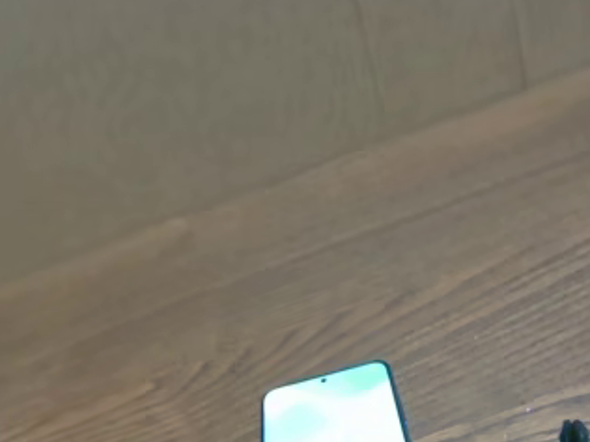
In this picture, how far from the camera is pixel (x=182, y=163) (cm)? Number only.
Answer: 61.1
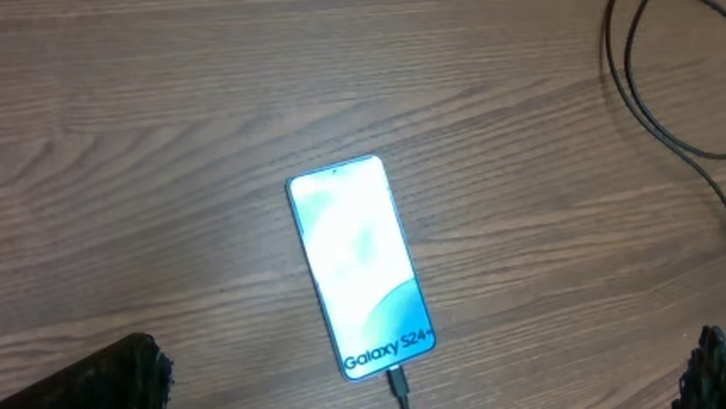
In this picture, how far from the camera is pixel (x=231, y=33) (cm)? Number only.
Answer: 44.0
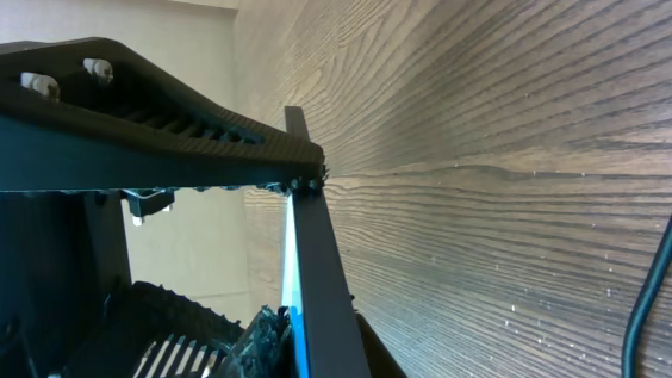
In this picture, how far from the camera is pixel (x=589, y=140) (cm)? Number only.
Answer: 17.1
